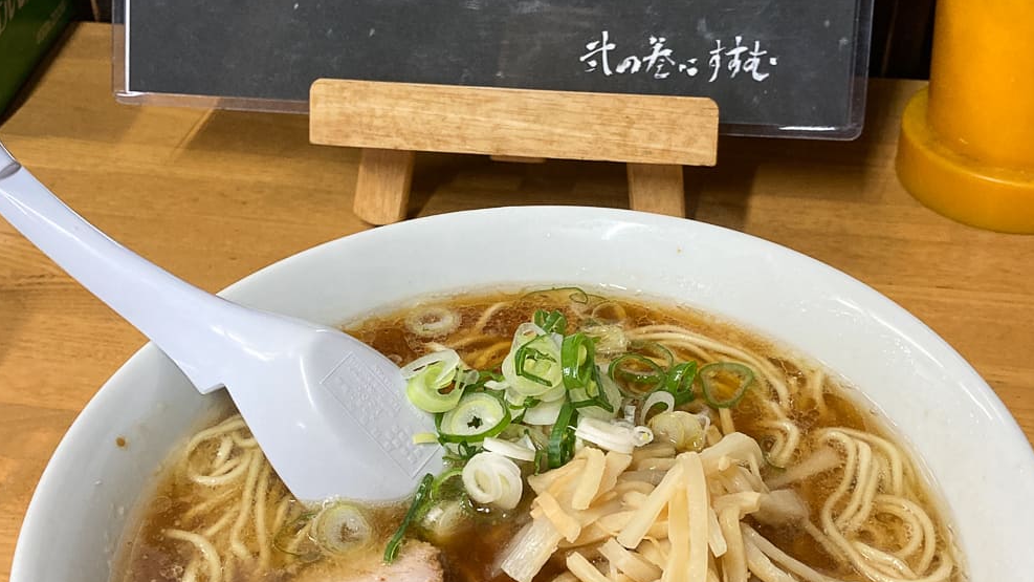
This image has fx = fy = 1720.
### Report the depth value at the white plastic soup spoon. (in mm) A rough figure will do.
410

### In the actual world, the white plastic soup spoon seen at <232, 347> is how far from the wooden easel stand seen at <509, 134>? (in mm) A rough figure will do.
120

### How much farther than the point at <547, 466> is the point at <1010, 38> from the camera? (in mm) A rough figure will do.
81

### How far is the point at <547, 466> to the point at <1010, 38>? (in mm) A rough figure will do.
192

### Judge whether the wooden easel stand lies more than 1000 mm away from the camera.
no

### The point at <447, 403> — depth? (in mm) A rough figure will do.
421

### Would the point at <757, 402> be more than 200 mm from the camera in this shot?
yes

